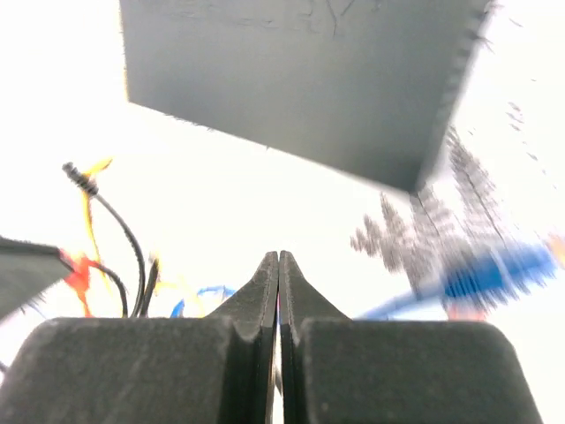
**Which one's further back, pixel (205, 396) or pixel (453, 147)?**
pixel (453, 147)

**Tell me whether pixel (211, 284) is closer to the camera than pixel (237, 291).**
no

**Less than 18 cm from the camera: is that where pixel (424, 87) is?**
yes

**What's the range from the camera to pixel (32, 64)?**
about 29.3 cm

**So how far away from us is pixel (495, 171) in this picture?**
about 12.2 cm

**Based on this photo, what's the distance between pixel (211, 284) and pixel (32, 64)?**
about 24.6 cm

